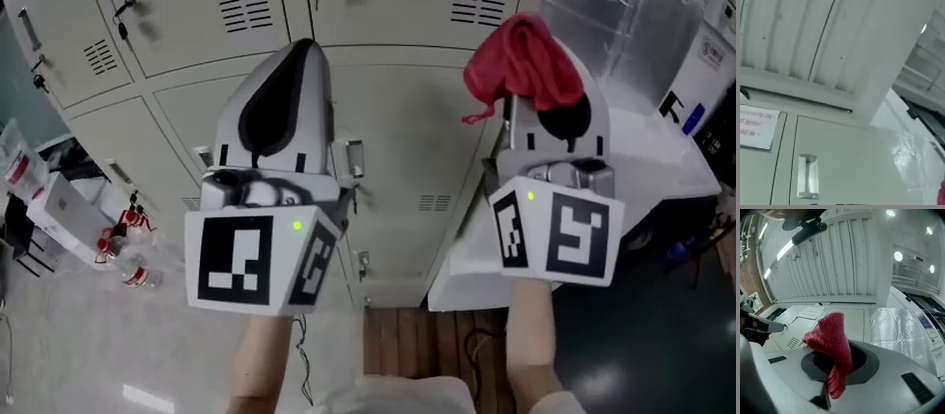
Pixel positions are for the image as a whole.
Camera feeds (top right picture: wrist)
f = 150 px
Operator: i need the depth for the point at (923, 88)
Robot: ~12.8 ft
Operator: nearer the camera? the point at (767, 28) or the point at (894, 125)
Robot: The point at (767, 28)
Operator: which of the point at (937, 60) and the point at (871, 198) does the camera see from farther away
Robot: The point at (937, 60)
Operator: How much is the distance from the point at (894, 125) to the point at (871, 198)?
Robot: ~4.8 ft
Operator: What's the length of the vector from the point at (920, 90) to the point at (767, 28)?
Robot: ~12.6 ft
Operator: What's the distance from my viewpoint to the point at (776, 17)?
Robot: ~3.9 ft
